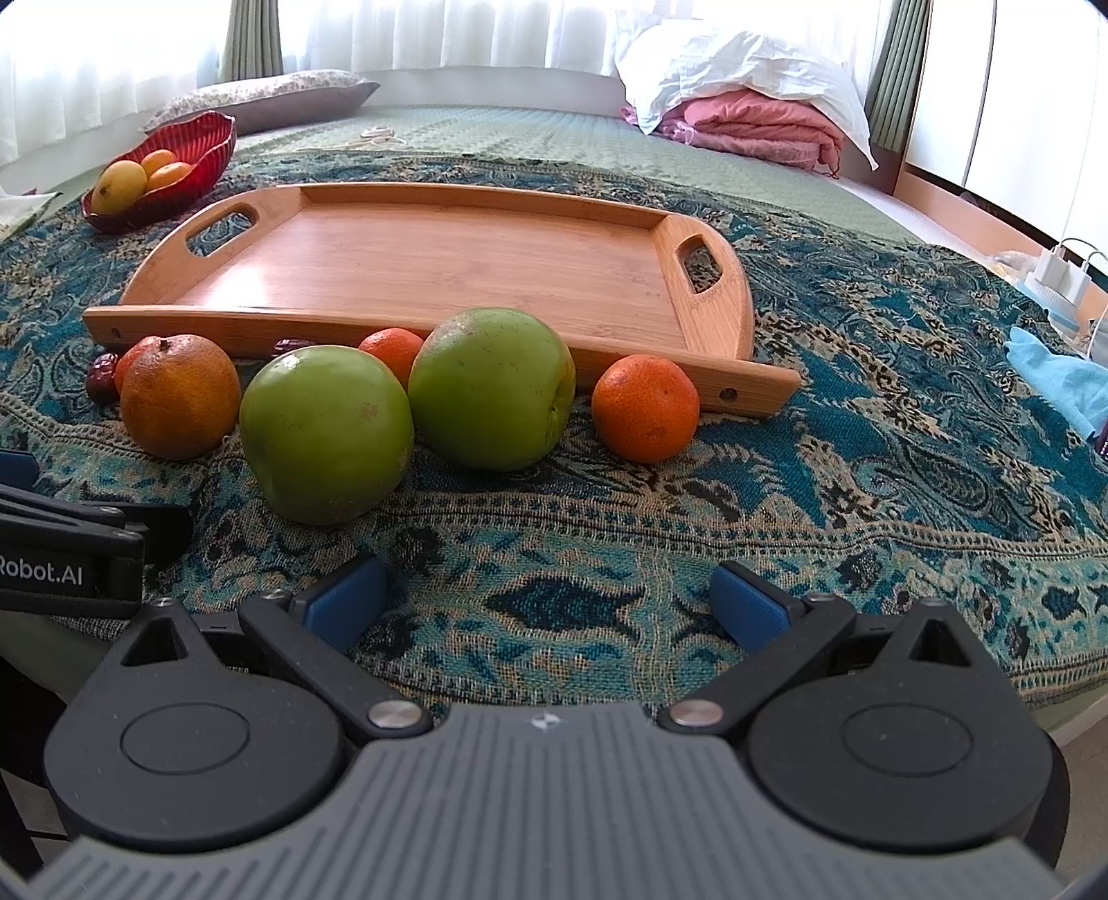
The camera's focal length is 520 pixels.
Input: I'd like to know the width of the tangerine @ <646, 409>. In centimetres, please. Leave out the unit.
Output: 4.1
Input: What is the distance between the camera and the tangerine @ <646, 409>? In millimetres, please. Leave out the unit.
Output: 180
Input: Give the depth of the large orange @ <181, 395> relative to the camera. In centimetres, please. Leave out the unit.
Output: 14.9
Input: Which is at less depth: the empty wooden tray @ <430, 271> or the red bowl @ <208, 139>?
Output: empty wooden tray
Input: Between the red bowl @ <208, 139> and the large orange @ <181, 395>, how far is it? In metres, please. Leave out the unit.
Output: 0.612
